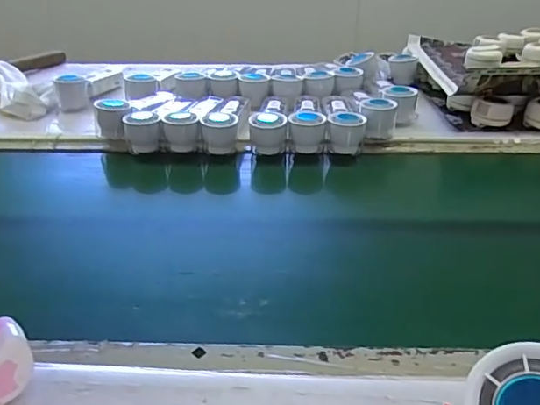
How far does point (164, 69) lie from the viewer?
3.573 ft

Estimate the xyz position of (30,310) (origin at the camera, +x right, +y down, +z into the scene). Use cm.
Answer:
(-26.5, 12.0, 56.7)

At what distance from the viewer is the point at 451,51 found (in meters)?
1.12

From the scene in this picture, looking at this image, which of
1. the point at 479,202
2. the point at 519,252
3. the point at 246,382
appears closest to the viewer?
the point at 246,382

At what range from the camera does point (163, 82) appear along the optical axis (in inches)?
39.03

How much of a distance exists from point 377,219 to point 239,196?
0.764 feet

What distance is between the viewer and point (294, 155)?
0.83m

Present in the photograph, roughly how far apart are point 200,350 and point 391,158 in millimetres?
503

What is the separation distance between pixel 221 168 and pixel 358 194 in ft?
0.76

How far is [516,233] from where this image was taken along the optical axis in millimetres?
766

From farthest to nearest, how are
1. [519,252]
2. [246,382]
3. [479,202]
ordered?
[479,202]
[519,252]
[246,382]

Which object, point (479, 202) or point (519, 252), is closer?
point (519, 252)

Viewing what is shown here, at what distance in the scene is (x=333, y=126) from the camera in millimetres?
788

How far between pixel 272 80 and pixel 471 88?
34.4 cm

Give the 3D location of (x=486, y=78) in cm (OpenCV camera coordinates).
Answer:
(34.9, -20.0, 83.2)

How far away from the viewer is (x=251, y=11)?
2214 mm

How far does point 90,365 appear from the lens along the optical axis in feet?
1.46

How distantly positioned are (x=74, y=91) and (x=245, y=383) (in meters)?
0.72

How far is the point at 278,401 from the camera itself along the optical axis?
410 millimetres

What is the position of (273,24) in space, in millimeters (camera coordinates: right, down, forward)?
(13, -769, 2215)

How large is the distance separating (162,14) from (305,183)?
176.5 centimetres

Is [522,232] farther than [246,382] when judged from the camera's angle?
Yes

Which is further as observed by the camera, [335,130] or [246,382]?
[335,130]
